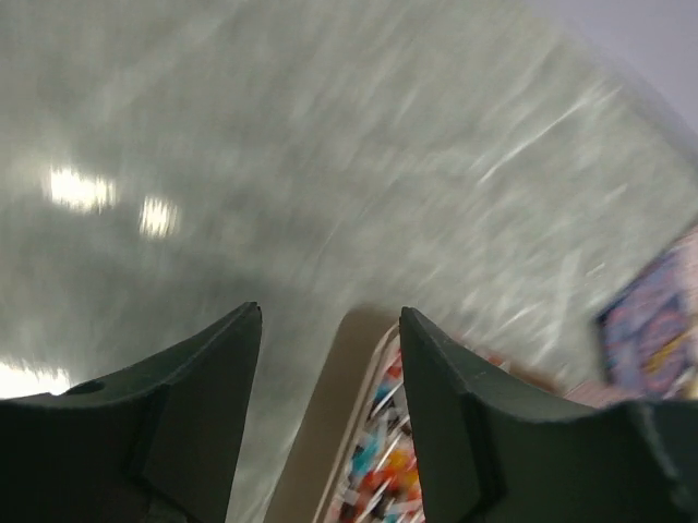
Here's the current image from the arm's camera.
Prompt: How far back from the lens is point (412, 256)? Measure in m. Tell me briefly.
Response: Close to 0.331 m.

Prompt: If I'm looking through this camera, how far away is point (369, 47)? Measure in m. Tell me briefly.
Response: About 0.298 m.

Prompt: Quick check: how far is point (412, 256) from point (338, 132)? Measure in m. Tell me briefly.
Response: Best guess: 0.109 m.

Prompt: Find the depth of point (690, 282). Measure in m. Tell me briefly.
Response: Around 0.548 m.

Prompt: Checking: how far is point (338, 132) from my camera right now? Measure in m. Tell me briefly.
Response: That's 0.292 m.

